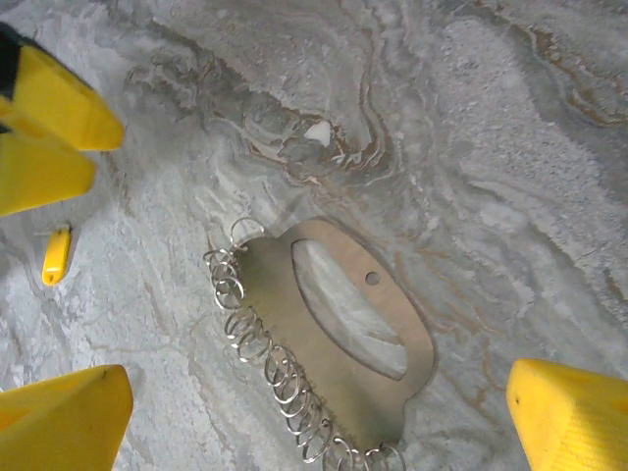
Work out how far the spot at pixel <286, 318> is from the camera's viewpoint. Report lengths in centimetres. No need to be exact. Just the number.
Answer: 24
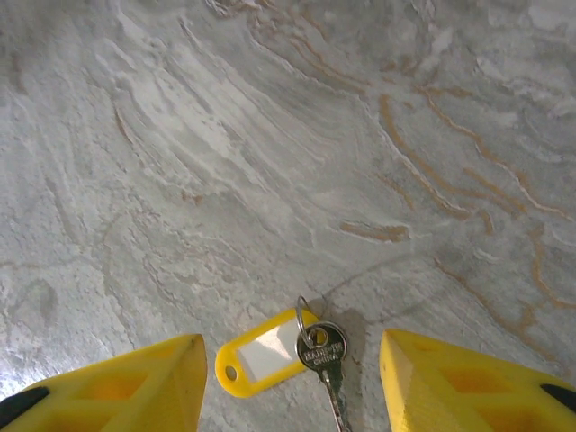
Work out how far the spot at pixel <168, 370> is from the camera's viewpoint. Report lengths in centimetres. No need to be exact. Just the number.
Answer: 7
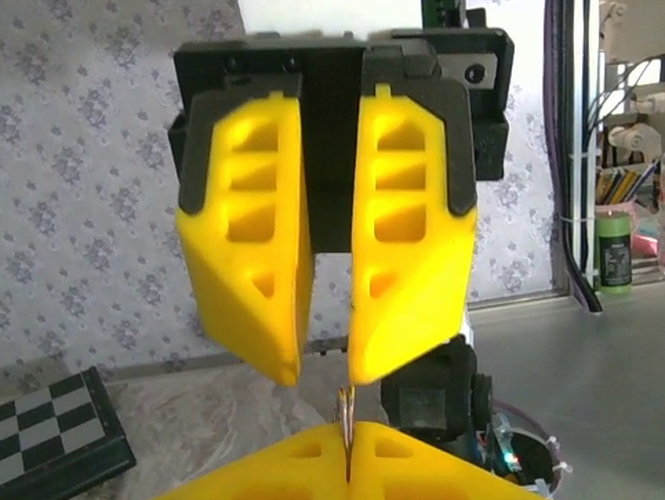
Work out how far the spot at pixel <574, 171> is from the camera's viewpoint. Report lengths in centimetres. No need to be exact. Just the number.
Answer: 69
